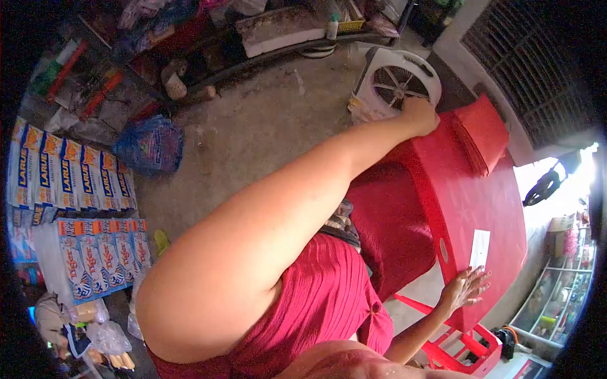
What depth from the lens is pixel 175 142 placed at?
2.723ft

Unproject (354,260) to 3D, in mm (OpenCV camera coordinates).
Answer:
(57, 76, 214)

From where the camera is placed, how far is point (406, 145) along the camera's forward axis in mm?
392

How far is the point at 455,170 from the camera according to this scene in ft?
1.176

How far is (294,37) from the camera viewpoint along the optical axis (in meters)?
0.806

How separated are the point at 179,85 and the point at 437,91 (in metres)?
1.206

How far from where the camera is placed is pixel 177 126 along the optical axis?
85.3 cm

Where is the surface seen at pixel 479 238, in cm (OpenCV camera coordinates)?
(45.5, 11.3, 34.9)

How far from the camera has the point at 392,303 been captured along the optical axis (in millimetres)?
859

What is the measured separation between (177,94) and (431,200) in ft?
3.929

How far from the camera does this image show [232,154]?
89.7 centimetres

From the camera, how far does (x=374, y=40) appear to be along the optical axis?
0.831 metres

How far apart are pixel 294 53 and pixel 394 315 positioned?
1609 mm

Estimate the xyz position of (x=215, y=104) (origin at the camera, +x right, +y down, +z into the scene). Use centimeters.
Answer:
(-50.6, -51.1, 93.0)

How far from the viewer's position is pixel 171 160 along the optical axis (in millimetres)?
819
